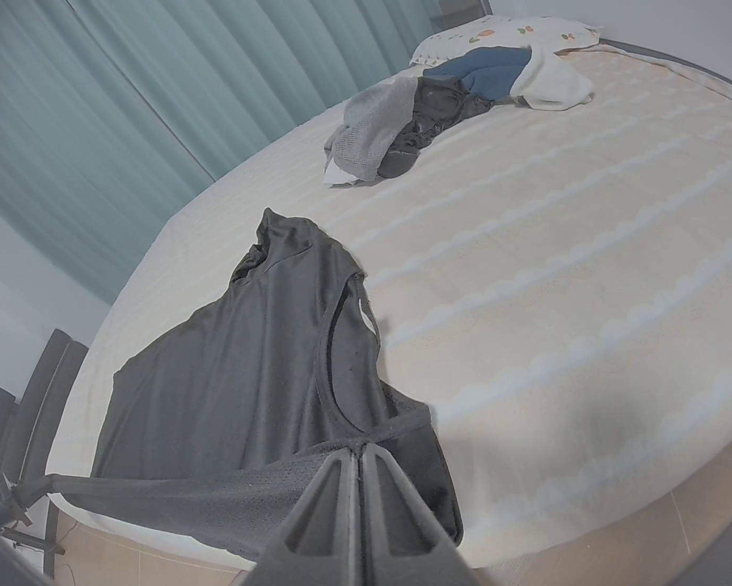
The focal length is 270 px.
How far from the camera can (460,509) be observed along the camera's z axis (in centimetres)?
13.5

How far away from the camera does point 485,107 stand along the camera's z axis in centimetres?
44.2

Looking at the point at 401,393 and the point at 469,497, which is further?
the point at 401,393

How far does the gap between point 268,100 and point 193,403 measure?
1.560 m

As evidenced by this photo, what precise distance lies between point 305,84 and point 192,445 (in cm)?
163.2

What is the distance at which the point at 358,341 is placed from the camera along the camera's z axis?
0.243m

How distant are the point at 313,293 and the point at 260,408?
0.138 metres

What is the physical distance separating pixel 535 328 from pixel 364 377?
5.45 inches

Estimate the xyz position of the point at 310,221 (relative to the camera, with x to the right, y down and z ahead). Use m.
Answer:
(-0.080, -0.105, 0.392)

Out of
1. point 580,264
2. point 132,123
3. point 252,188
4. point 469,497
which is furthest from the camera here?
point 132,123

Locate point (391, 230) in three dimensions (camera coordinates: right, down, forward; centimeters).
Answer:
(3.1, -7.6, 33.2)

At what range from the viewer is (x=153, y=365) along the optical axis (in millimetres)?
400

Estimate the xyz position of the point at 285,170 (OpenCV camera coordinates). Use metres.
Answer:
(-0.225, -0.351, 0.730)

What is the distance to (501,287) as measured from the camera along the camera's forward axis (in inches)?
8.68

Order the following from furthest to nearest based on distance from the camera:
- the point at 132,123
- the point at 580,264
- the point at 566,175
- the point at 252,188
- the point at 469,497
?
the point at 132,123
the point at 252,188
the point at 566,175
the point at 580,264
the point at 469,497

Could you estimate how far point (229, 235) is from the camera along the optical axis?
613 millimetres

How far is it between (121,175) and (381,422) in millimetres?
2158

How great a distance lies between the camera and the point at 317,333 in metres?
0.273

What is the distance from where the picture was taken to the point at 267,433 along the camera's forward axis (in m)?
0.219

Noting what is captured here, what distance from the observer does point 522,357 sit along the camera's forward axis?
0.177m

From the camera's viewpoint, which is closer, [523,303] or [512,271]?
[523,303]

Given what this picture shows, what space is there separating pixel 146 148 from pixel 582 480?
211.1 centimetres

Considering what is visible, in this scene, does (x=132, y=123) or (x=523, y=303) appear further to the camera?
(x=132, y=123)
